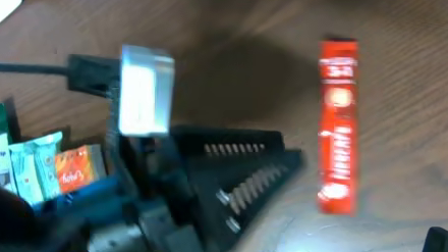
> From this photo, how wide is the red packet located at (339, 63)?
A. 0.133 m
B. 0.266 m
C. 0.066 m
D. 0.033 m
D
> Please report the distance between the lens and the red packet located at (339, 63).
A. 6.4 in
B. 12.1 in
B
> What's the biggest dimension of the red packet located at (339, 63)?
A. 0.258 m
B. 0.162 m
B
